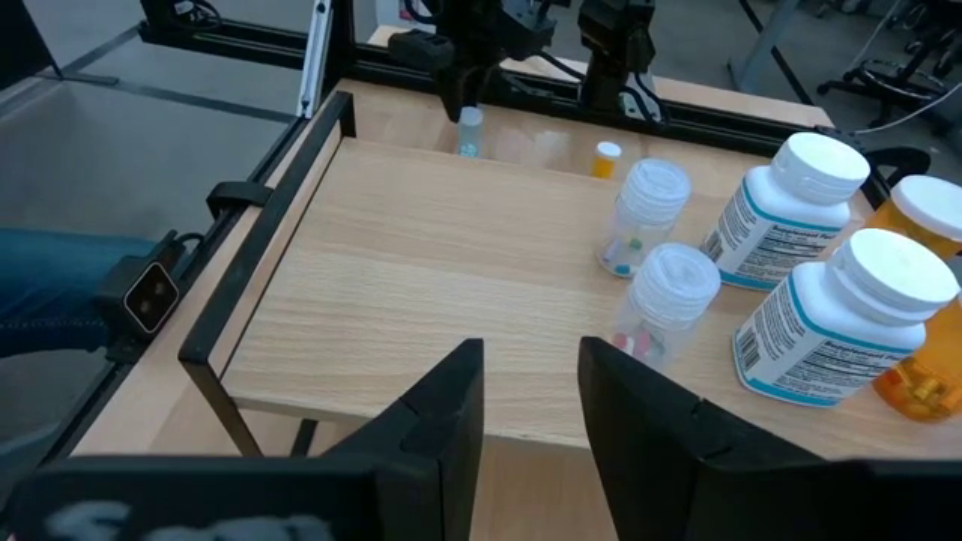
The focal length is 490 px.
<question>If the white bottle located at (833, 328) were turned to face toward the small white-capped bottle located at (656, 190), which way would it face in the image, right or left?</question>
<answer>left</answer>
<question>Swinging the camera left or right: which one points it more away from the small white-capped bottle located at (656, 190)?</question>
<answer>left</answer>
